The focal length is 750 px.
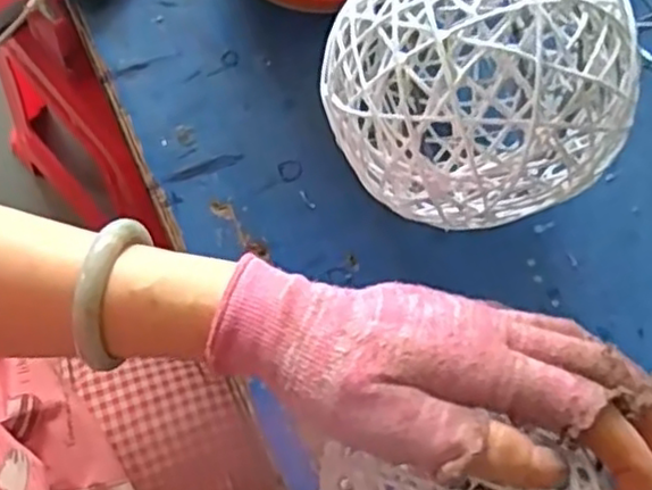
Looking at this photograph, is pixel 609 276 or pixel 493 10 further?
pixel 609 276

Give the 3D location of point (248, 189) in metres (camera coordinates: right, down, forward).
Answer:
(-0.050, -0.035, 0.467)

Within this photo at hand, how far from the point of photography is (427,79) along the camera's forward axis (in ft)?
1.177

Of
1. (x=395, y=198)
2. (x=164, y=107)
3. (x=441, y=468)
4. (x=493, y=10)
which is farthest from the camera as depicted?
(x=164, y=107)

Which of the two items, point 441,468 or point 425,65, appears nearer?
point 441,468

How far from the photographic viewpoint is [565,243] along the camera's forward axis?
0.497m

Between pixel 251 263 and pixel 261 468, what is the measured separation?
23.2cm

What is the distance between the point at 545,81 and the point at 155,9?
0.260 m

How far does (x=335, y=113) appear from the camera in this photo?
41.3 centimetres

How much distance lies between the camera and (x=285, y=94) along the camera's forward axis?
486mm

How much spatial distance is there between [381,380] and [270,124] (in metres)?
0.235

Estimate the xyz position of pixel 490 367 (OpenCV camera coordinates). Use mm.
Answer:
(57, 44, 297)

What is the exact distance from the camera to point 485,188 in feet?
1.258

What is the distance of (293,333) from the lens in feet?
1.012

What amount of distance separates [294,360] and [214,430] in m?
0.230

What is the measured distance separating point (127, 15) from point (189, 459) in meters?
0.302

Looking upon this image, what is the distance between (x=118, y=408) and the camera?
20.05 inches

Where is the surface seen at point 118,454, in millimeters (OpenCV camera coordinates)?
(-141, 141, 502)

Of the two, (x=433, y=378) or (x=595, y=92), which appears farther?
(x=595, y=92)

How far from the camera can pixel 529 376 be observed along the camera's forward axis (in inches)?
11.70

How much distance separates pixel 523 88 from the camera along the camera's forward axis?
0.353 meters

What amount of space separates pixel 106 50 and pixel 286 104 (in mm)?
125

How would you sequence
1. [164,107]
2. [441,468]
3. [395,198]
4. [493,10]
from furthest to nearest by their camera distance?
1. [164,107]
2. [395,198]
3. [493,10]
4. [441,468]
